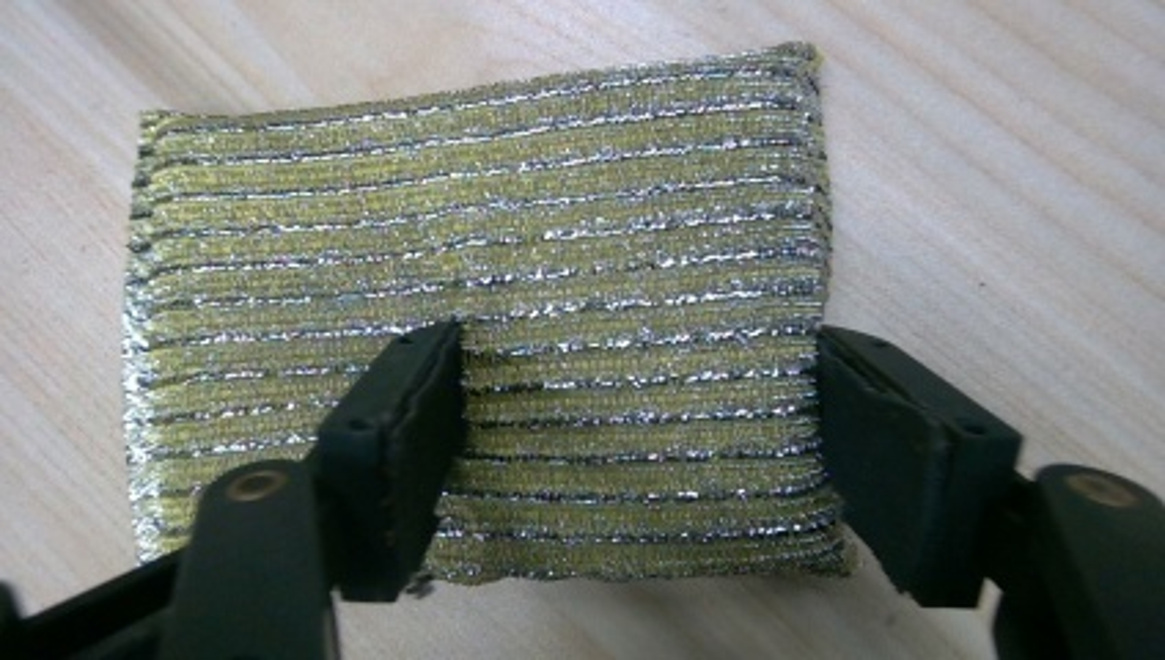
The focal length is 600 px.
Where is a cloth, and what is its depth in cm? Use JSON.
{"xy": [583, 213], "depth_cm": 9.5}
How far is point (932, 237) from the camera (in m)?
0.108
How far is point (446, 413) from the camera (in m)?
0.086
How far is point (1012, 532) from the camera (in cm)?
6.3
